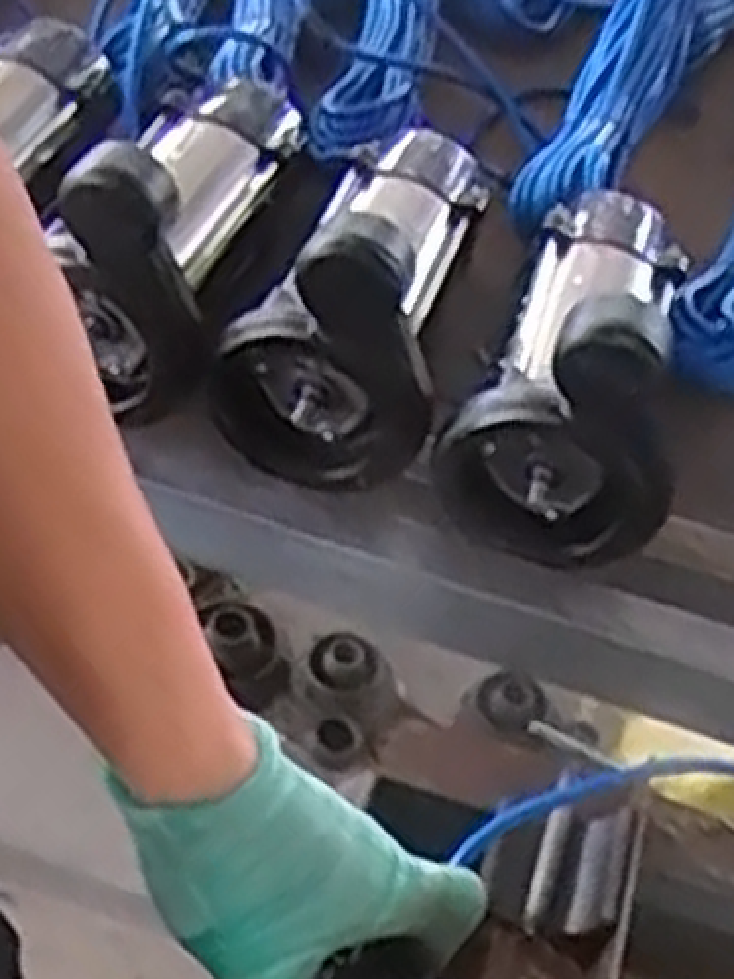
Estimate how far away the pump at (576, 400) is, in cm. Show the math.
Endpoints: (660, 210), (495, 547)
True size ≈ 20.8 cm
Apparent size = √((660 − 495)² + (547 − 210)²) = 375 px
Focal length ≈ 1460 px
Depth = focal length × true size / apparent size = 1460 × 20.8 / 375 = 81.0 cm
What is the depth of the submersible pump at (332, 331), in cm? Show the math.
Endpoints: (406, 128), (314, 489)
True size ≈ 21.2 cm
Apparent size = √((406 − 314)² + (489 − 128)²) = 373 px
Depth = focal length × true size / apparent size = 1460 × 21.2 / 373 = 83.0 cm
